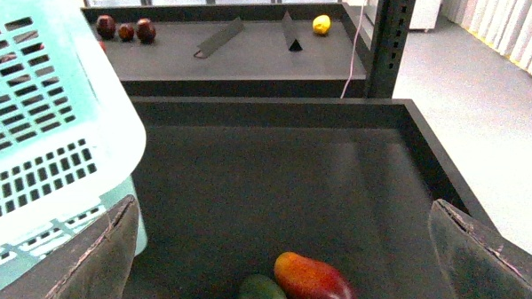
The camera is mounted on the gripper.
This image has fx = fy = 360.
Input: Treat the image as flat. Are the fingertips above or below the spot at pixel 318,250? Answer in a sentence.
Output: The fingertips appear above the spot at pixel 318,250 in the image.
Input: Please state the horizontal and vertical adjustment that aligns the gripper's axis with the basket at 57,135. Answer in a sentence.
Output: Go 266 mm to the left and 164 mm down.
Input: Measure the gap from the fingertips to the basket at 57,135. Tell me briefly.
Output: About 445 mm.
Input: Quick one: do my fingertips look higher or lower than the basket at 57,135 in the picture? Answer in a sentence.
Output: The fingertips are lower in the picture.
